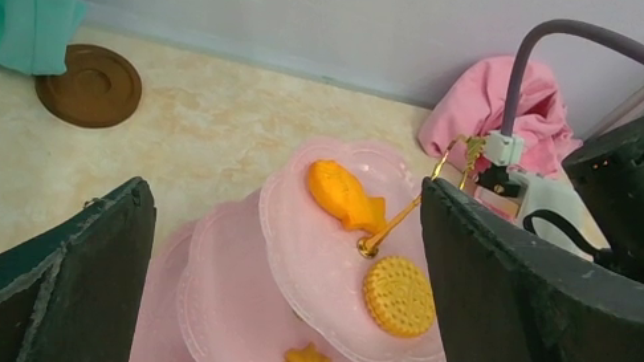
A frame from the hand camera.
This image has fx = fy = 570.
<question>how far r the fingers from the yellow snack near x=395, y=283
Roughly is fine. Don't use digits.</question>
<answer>twenty-two centimetres</answer>
